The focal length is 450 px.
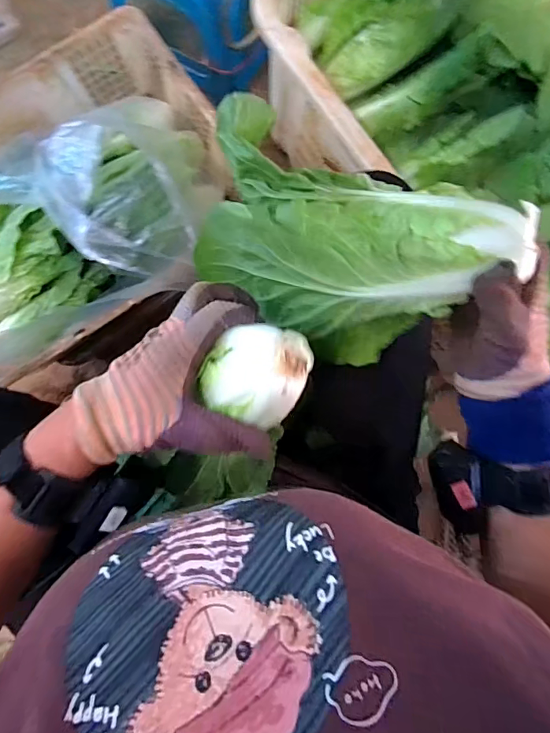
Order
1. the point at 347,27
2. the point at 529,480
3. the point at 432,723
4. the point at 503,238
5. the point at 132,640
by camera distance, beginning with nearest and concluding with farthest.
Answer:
the point at 432,723, the point at 132,640, the point at 503,238, the point at 529,480, the point at 347,27

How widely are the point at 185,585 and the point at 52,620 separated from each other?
65mm

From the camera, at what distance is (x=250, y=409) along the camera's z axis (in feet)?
0.960

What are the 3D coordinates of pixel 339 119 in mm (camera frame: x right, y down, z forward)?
(71, -282, 465)

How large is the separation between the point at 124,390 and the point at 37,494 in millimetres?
85

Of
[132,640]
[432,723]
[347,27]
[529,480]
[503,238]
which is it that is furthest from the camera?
[347,27]

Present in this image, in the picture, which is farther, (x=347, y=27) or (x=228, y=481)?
(x=347, y=27)

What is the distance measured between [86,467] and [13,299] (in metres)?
0.361

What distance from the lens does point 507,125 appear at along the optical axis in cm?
50.7

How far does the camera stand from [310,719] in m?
0.198

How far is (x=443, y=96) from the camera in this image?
1.694ft

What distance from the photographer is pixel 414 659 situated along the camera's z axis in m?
0.210

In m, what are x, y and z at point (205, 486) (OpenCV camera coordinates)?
(-0.059, 0.092, 0.384)

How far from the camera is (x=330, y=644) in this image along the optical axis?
217 millimetres

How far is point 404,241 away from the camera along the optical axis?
0.289 m

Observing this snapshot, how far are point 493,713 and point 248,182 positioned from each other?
1.012ft

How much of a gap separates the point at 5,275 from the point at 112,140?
223 millimetres

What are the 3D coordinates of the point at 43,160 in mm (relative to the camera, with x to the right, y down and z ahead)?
(-231, -208, 406)

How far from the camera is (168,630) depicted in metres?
0.228

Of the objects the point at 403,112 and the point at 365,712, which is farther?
the point at 403,112

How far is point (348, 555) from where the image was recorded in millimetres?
244

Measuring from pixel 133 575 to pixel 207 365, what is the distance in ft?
0.418
